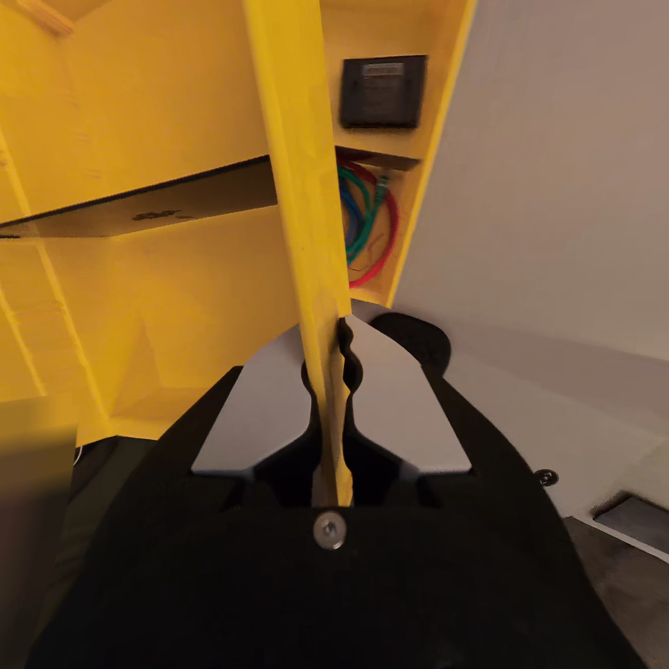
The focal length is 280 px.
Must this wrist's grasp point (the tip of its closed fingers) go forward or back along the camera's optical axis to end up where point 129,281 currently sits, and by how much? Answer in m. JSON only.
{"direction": "forward", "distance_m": 0.071}

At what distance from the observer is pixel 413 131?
31.3cm

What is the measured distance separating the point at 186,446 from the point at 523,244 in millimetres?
392

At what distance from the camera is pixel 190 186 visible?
12.4 cm

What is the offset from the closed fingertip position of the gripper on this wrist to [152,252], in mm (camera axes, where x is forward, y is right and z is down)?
(64, -134, -54)

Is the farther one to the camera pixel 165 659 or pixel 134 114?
pixel 134 114

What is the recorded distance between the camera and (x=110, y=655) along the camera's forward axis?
38 millimetres

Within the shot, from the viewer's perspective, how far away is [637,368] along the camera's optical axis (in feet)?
1.160

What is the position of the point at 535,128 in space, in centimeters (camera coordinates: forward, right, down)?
(28.9, 20.7, -21.3)

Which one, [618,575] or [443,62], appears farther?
[618,575]

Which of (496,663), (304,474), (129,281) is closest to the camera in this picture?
(496,663)

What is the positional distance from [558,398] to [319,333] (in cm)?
43.8

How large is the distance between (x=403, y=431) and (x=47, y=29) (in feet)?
1.012

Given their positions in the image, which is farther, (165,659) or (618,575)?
(618,575)

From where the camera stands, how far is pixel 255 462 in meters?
0.065

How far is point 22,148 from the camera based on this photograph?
168 mm

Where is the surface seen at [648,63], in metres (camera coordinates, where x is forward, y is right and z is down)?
(0.258, 0.288, -0.249)

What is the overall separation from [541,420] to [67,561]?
67.0 centimetres

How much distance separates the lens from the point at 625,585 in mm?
1339

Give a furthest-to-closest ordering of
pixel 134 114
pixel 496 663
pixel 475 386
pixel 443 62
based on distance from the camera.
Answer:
pixel 475 386 > pixel 443 62 > pixel 134 114 > pixel 496 663

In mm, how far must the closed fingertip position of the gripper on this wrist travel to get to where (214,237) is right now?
110

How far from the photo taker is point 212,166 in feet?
0.563

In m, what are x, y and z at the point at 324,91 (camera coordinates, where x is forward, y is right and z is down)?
(0.126, -0.004, -0.109)

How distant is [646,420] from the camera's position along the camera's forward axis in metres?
0.374

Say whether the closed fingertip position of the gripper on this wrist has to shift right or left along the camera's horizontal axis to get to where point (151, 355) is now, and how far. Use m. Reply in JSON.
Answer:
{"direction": "left", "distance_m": 0.149}

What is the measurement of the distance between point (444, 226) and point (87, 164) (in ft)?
1.110

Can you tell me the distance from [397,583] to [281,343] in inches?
3.10
